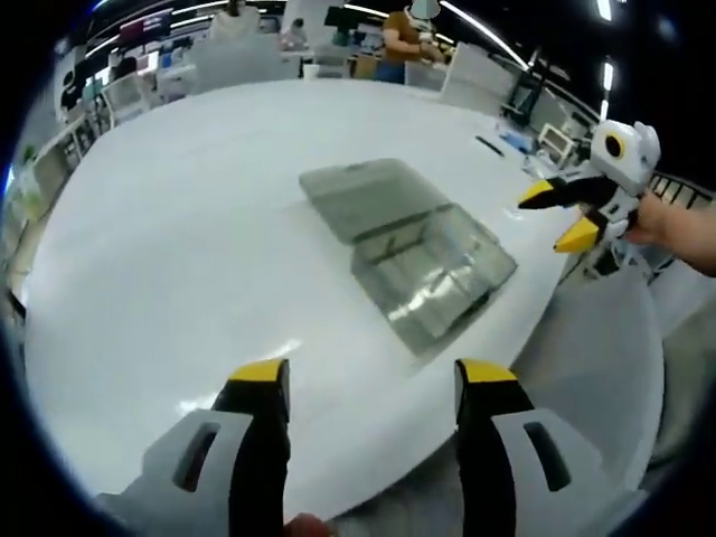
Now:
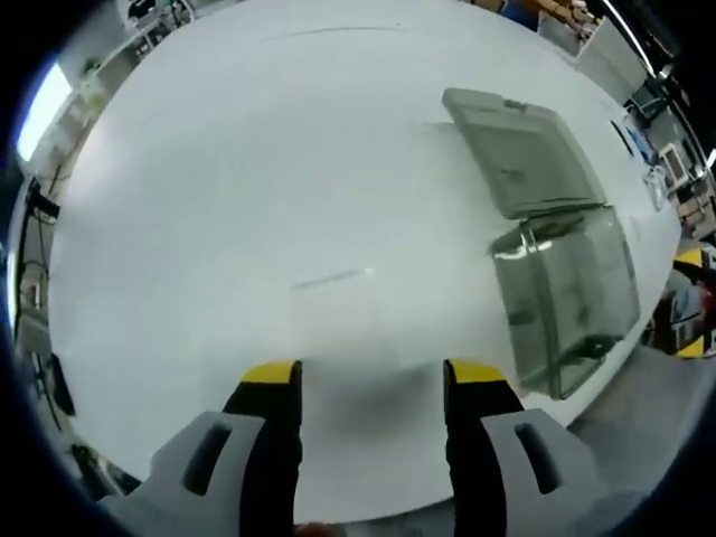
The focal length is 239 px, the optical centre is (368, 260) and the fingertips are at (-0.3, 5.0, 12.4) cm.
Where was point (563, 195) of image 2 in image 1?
[403, 214]
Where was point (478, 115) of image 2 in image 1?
[322, 188]
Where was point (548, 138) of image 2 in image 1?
[392, 179]
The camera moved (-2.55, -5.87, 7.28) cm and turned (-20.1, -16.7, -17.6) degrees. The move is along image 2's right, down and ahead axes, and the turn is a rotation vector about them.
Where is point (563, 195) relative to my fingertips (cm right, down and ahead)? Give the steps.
In image 1: (403, 214)
Lens distortion: too large to triangulate
Depth by eye ≈ 14.6 cm
Right of the camera ≈ 16.6 cm
Down from the camera ≈ -5.6 cm
From the fingertips = (right, down, depth) - fingertips = (16.6, -5.6, 14.6) - (-0.3, 5.0, 12.4) = (16.9, -10.6, 2.2) cm
Would the fingertips close on that exact spot? no
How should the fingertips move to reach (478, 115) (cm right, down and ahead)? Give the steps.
In image 1: (322, 188)
Lens distortion: too large to triangulate
Depth by eye ≈ 15.5 cm
Right of the camera ≈ 9.1 cm
Down from the camera ≈ -12.0 cm
From the fingertips = (right, down, depth) - fingertips = (9.1, -12.0, 15.5) - (-0.3, 5.0, 12.4) = (9.4, -17.0, 3.1) cm
Would the fingertips close on that exact spot? no
